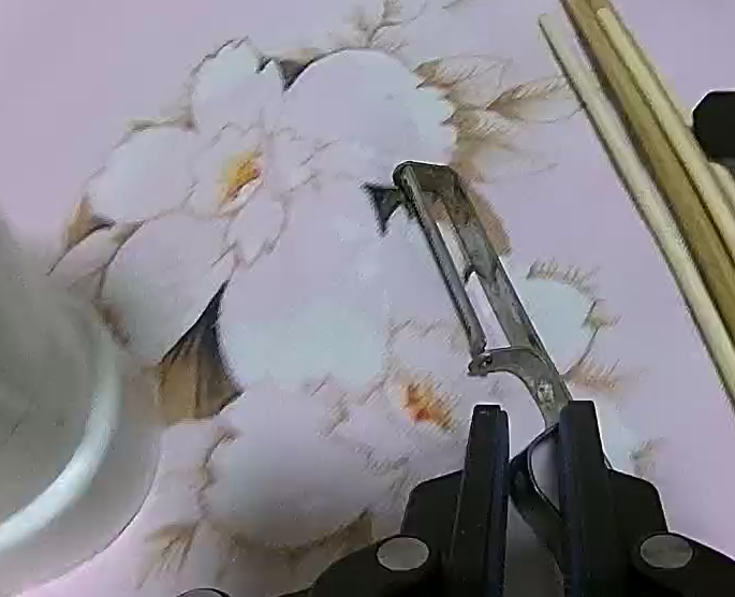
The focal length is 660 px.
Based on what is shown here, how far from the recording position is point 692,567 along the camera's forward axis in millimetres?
68

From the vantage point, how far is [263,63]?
7.16 inches

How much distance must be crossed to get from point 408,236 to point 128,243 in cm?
6.9

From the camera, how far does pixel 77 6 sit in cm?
20.3

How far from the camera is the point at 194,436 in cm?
13.1

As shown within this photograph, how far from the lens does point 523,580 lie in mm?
111

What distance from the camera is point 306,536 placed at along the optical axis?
11.9 centimetres

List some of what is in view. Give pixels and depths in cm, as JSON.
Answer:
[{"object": "peeler", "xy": [461, 263], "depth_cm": 14.8}]

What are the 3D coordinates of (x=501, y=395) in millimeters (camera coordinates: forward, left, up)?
(131, -27, -20)

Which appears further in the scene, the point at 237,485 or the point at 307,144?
the point at 307,144

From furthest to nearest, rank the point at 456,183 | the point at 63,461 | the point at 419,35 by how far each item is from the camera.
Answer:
the point at 419,35, the point at 456,183, the point at 63,461

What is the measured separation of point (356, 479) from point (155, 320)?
0.191 feet

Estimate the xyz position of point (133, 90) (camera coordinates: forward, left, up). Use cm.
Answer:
(18.0, 7.2, 5.9)

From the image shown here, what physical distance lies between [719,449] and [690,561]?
6.6 cm

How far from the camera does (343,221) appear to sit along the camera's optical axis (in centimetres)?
15.4

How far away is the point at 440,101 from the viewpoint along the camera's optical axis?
0.174m

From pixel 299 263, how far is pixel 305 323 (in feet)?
0.049

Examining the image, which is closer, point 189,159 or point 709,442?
point 709,442
